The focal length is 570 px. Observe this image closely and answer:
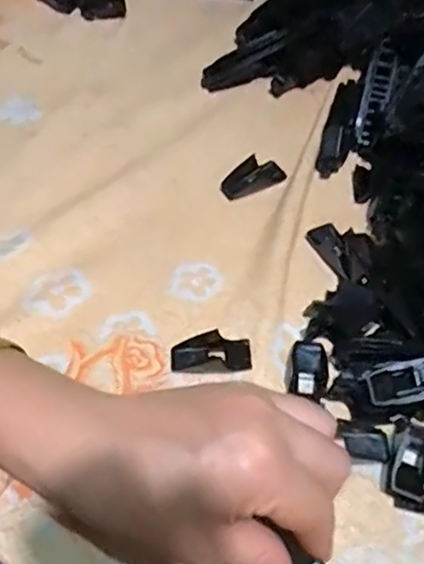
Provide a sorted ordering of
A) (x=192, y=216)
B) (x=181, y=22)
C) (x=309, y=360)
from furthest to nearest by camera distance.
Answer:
(x=181, y=22) → (x=192, y=216) → (x=309, y=360)

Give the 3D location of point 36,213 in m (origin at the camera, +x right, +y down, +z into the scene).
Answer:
(-0.111, -0.043, 0.360)

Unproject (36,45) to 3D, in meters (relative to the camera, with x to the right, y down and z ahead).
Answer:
(-0.143, -0.191, 0.475)

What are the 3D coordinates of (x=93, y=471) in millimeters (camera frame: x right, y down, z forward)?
(-42, 68, 198)

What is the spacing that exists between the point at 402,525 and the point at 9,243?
0.872 ft

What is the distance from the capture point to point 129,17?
19.81 inches

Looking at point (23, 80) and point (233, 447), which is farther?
point (23, 80)

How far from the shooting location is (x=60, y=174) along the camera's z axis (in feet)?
1.26

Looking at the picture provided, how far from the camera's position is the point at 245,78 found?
1.458ft

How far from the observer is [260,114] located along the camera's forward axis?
426mm

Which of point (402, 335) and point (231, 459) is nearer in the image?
point (231, 459)

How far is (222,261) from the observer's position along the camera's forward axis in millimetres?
345

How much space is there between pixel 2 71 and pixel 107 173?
0.480ft

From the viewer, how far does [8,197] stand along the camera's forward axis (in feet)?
1.21

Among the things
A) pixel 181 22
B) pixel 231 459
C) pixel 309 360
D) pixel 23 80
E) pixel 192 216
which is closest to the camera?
pixel 231 459

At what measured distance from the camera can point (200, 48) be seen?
0.48 m

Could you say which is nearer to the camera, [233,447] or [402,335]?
[233,447]

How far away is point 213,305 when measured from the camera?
325mm

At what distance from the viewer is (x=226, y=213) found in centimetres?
37.0

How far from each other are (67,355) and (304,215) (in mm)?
166

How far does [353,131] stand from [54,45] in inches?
10.01

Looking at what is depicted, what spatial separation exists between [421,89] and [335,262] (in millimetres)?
128

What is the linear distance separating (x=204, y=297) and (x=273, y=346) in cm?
5.1
